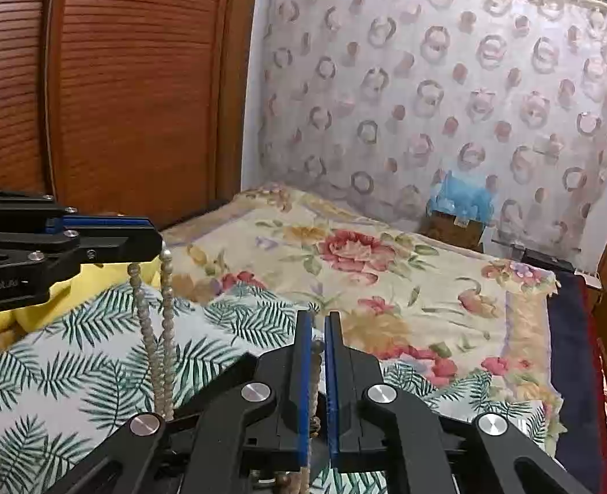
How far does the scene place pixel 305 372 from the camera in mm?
90

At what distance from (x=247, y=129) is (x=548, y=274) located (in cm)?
204.0

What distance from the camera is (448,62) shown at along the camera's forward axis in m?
1.659

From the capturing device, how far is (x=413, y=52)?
5.636ft

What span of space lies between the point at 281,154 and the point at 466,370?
191.7 centimetres

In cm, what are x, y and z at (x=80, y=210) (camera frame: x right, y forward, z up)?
(-66.6, 90.7, 10.4)

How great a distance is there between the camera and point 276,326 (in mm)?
750

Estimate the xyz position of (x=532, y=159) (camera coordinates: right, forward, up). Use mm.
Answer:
(1274, 1634, 477)

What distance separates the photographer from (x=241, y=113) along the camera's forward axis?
2.223 m

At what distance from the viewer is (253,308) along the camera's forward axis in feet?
2.676

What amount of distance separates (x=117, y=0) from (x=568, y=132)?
2.111 metres

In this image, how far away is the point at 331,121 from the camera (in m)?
2.094

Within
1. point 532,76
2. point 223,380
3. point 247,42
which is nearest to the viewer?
point 223,380

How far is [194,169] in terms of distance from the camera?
133.5cm

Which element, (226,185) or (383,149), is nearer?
(226,185)

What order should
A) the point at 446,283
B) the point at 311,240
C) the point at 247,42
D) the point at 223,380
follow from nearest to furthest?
the point at 223,380, the point at 446,283, the point at 311,240, the point at 247,42

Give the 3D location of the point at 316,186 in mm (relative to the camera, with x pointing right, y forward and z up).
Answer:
(84, 2320, 398)

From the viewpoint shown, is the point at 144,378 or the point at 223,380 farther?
the point at 144,378

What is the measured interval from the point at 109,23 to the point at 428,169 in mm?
1777

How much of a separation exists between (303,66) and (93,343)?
2.072m

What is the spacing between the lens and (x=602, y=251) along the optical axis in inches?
62.26

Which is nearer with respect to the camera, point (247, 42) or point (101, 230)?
point (101, 230)
